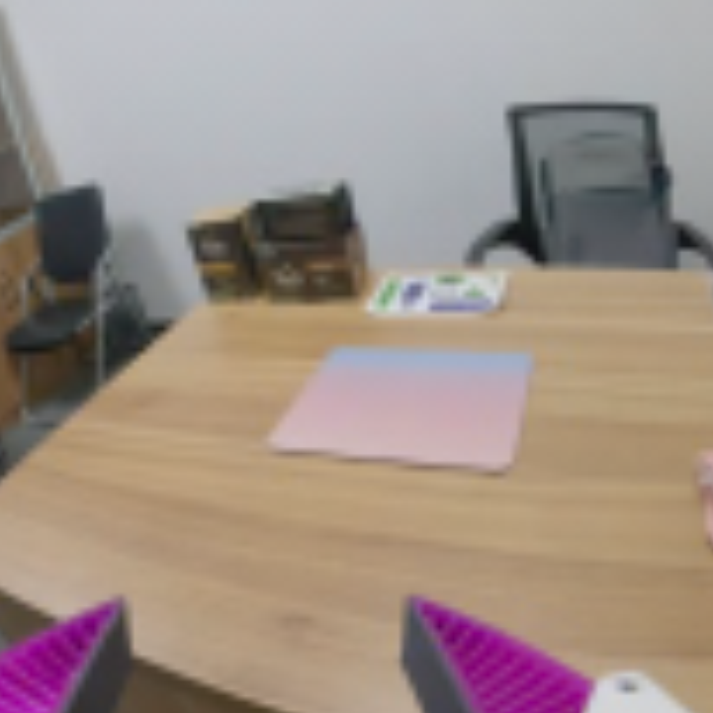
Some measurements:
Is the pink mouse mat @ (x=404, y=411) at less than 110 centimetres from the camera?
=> Yes
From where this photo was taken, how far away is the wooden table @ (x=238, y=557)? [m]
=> 0.498 metres
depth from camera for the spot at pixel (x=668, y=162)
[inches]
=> 66.9 inches
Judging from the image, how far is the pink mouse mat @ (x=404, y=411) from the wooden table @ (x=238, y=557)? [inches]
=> 9.5 inches
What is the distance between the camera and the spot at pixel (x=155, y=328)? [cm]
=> 280.6 centimetres
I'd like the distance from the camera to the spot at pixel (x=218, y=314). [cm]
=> 98.1 centimetres
